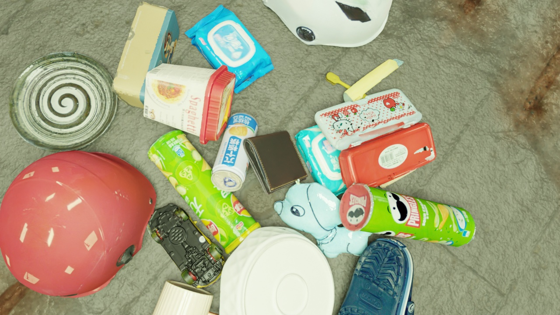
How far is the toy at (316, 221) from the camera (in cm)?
66.6
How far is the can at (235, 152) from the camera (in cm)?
65.8
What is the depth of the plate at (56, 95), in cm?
69.3
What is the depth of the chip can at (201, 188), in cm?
66.1
